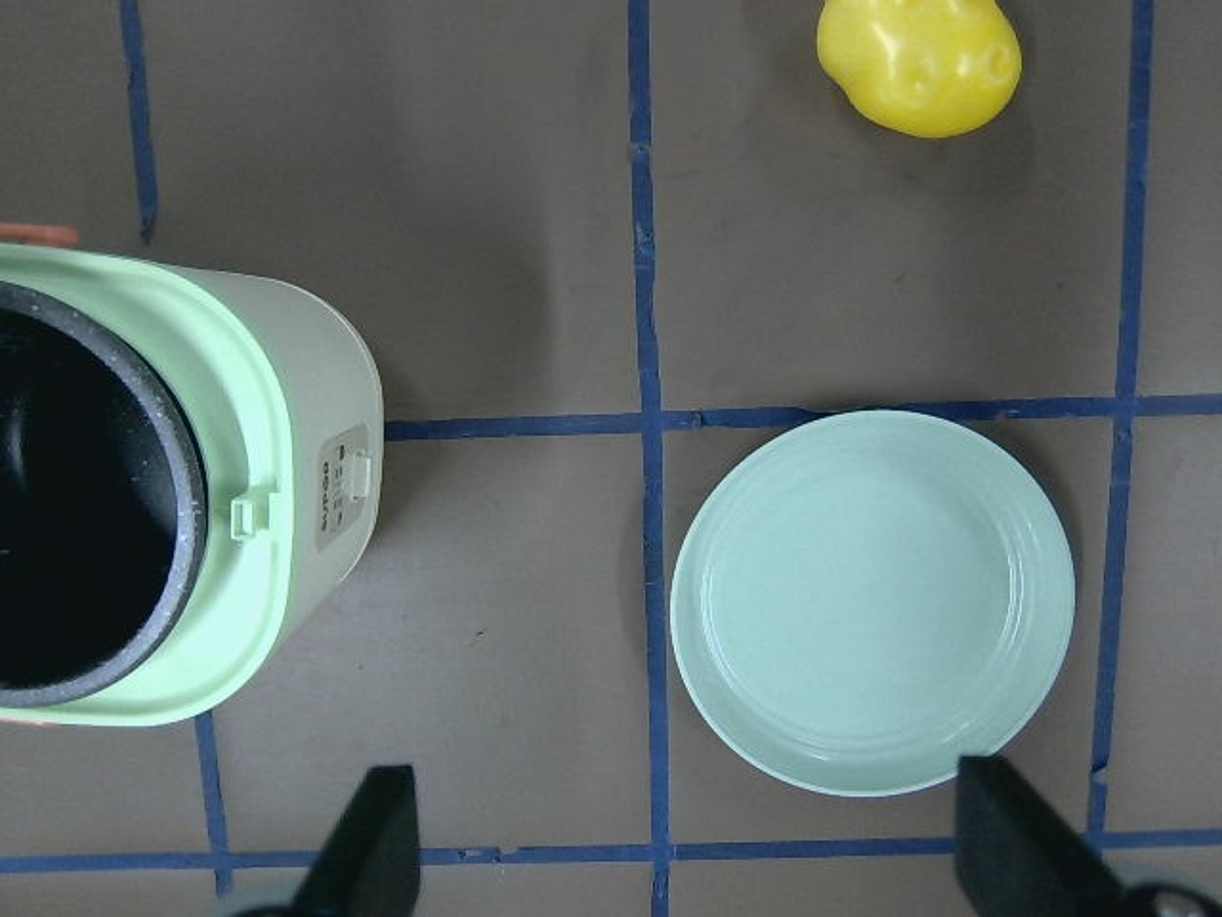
To move the small latch button located at 361,476 to the centre of the picture, should it be slid right or left?
=> Right.
If this camera image were flipped horizontally once, which side of the small latch button located at 361,476 would the yellow pepper located at 917,63 be on: right or left?
=> Left.
Should a person facing the camera turn left to look at the rice cooker?
=> No.
In a Ken Burns effect going from the rice cooker to the yellow pepper located at 917,63, does the view drift right or left?
=> Right.
If the robot was trying to centre the green plate located at 873,602, did its aim overshoot to the right?
=> No.
